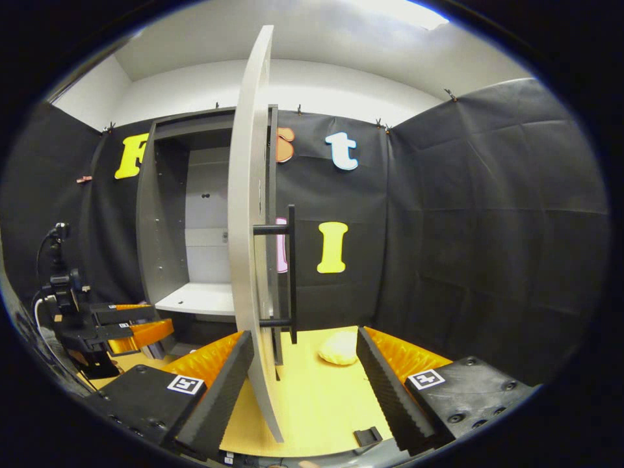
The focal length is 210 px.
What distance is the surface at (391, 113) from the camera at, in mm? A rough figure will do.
1094

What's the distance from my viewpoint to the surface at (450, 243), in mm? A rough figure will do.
663

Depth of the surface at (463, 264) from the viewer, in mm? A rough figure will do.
591

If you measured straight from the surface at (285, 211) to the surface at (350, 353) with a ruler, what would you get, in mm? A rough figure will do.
704

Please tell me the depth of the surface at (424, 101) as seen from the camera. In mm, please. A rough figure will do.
1213

